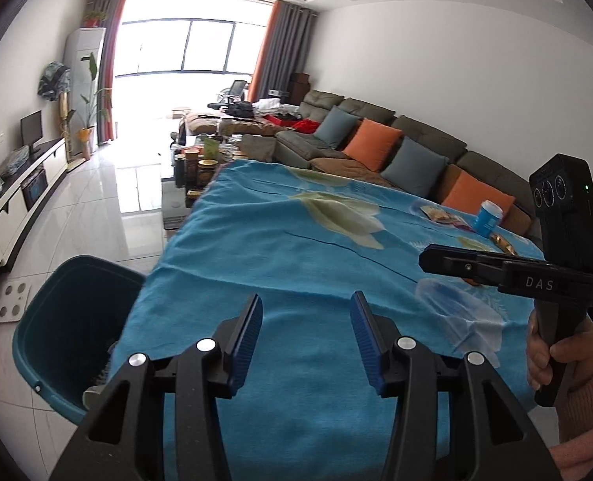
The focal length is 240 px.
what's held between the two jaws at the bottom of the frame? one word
nothing

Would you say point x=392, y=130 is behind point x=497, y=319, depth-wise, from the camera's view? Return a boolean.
True

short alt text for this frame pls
Open gripper in a bright living room

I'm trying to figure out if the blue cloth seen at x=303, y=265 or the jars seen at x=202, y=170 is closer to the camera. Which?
The blue cloth is in front.

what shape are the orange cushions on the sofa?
roughly square

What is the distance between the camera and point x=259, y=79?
3.05 m from the camera.

